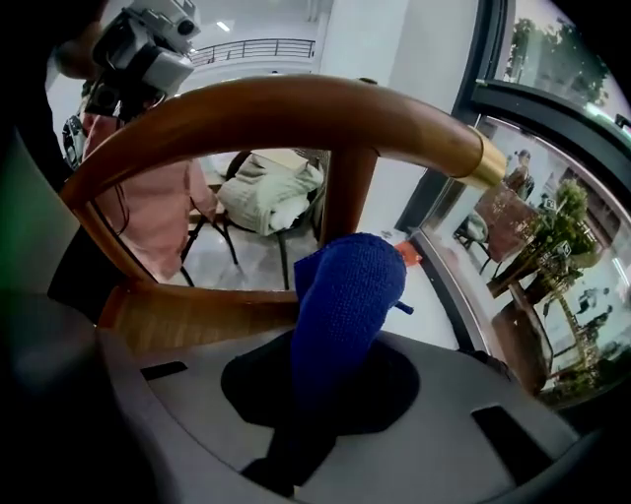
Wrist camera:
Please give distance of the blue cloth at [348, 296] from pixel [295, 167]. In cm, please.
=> approx. 64cm
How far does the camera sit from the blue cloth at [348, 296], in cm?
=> approx. 7cm
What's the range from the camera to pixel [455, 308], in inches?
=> approx. 15in
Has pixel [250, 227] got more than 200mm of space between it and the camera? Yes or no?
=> yes
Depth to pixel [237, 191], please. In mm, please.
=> approx. 516mm
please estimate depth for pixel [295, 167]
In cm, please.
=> approx. 58cm
